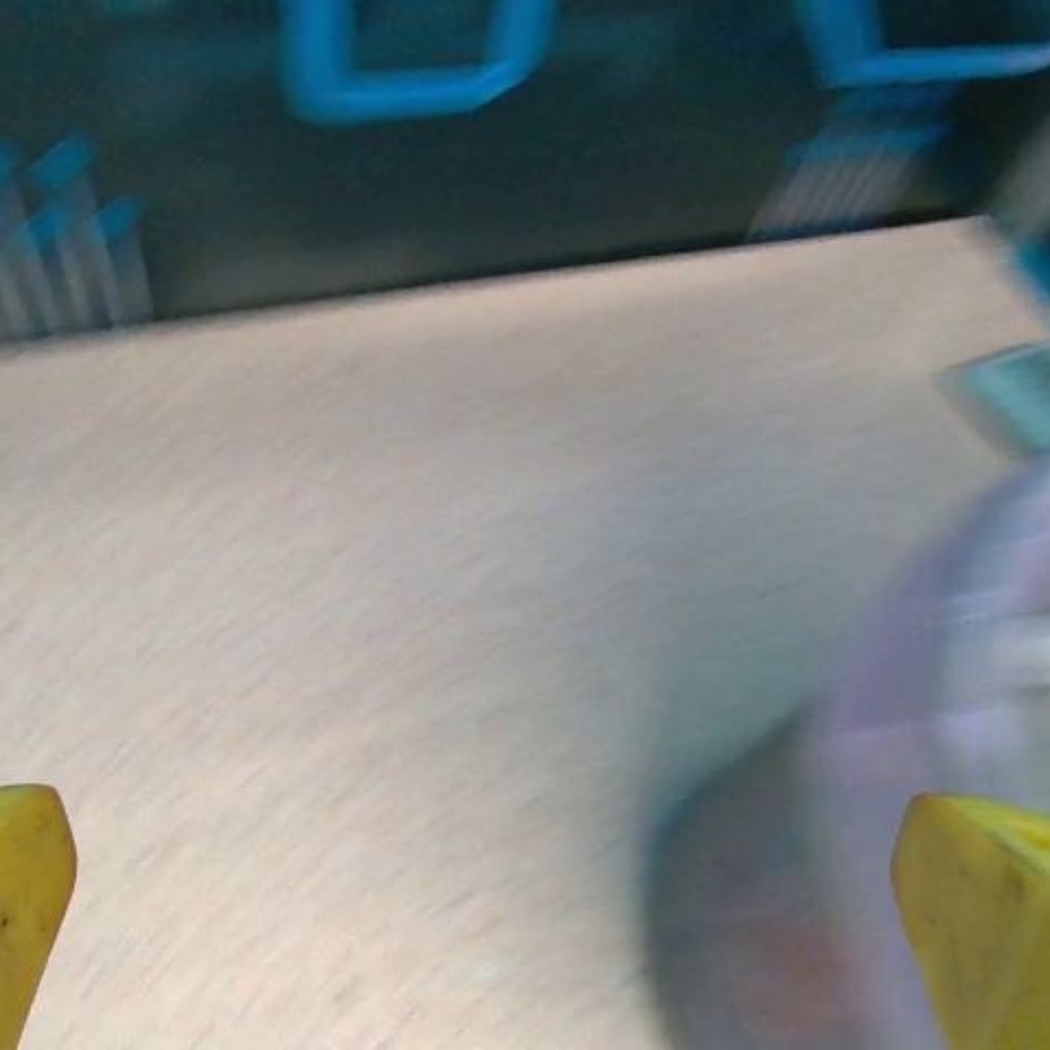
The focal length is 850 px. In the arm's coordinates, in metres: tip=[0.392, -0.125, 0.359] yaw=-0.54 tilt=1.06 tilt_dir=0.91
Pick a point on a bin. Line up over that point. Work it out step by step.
Bin: pixel (992, 722)
Spot straight below the gripper: (329, 1013)
Gap right in the image ≈ 0.138 m
Gap up in the image ≈ 0.049 m
Image right, in the arm's axes = (cos(yaw), sin(yaw)) = (cos(-0.54), sin(-0.54)) = (0.858, -0.514)
Image up, in the arm's axes = (-sin(yaw), cos(yaw)) = (0.514, 0.858)
Move = gap right * image right + gap up * image up = 0.138 * (0.858, -0.514) + 0.049 * (0.514, 0.858) = (0.144, -0.029) m
Target = tip + move = (0.392, -0.125) + (0.144, -0.029) = (0.536, -0.154) m
Distance to move = sqrt(0.144^2 + (-0.029)^2) = 0.147 m
Lined up before moving (within 0.02 m)? 0.147 >= 0.02, so no
